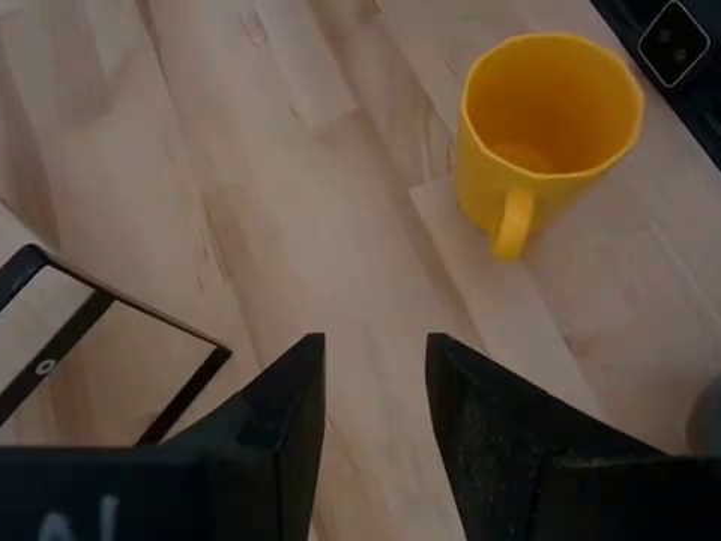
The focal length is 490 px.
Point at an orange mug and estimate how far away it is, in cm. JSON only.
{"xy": [552, 107], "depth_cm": 29.2}
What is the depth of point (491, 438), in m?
0.07
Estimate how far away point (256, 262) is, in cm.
33.4
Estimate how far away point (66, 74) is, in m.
0.40
